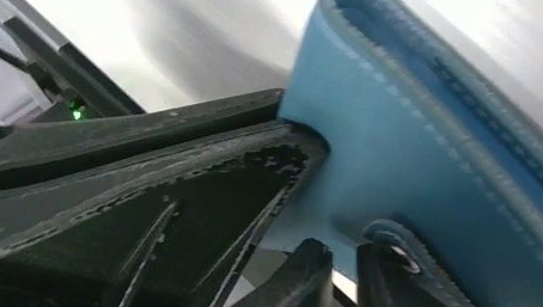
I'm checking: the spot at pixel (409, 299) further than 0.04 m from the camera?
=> Yes.
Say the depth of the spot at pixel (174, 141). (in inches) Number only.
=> 5.2
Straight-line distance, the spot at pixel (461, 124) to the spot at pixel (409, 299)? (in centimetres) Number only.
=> 3.3
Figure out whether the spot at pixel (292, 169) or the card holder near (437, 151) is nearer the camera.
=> card holder near (437, 151)
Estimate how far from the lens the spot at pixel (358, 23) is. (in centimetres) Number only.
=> 9.8
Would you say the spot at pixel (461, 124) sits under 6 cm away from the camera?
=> No.
